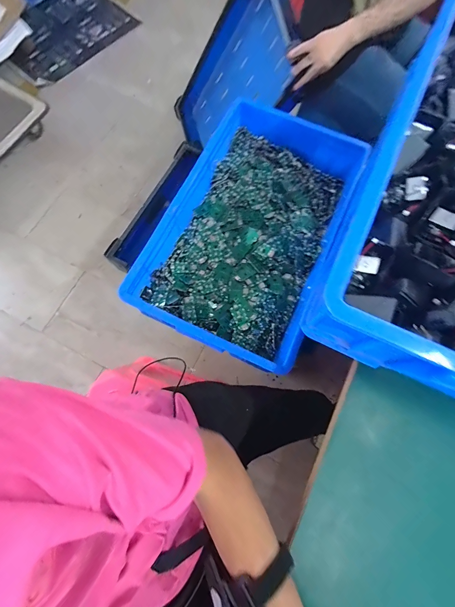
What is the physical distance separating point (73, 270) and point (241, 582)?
1.185 m

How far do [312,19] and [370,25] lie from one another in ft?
0.530

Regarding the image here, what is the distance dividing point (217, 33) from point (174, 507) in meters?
1.412

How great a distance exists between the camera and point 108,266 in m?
1.174

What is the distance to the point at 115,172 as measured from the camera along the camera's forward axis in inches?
51.12

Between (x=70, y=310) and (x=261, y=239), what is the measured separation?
0.859 meters

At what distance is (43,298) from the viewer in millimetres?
1130

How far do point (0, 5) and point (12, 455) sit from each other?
6.811 feet

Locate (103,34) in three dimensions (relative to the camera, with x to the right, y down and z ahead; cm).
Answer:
(-69.6, -151.3, 154.1)

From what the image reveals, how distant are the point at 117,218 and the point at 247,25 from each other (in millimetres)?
880

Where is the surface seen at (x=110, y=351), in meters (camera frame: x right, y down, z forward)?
(-0.459, 0.188, 1.070)

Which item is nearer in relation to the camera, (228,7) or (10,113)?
(228,7)

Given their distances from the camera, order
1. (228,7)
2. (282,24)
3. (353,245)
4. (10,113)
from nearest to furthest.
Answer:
1. (353,245)
2. (282,24)
3. (228,7)
4. (10,113)

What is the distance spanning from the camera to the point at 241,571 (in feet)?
0.877

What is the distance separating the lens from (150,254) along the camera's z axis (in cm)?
61.4

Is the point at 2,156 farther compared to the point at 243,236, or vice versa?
the point at 2,156

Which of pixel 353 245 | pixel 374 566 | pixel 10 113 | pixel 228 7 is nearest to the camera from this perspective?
pixel 353 245

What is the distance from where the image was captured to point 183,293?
0.660 meters

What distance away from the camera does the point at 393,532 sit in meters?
0.489

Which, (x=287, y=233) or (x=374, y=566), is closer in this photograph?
(x=374, y=566)

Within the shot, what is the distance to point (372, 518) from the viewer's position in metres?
0.526

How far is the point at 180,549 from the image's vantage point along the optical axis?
0.377m

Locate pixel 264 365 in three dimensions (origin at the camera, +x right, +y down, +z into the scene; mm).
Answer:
(76, 127, 559)
